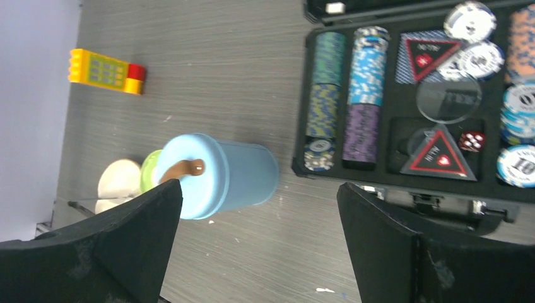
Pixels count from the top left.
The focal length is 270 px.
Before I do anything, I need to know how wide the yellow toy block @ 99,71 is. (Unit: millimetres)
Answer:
64 mm or so.
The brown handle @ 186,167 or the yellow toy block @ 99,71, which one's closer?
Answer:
I'd say the brown handle.
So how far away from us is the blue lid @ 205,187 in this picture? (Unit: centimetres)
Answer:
It's about 31.5 cm away.
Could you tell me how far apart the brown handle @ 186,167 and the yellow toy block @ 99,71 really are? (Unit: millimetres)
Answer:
I'd say 386 mm.
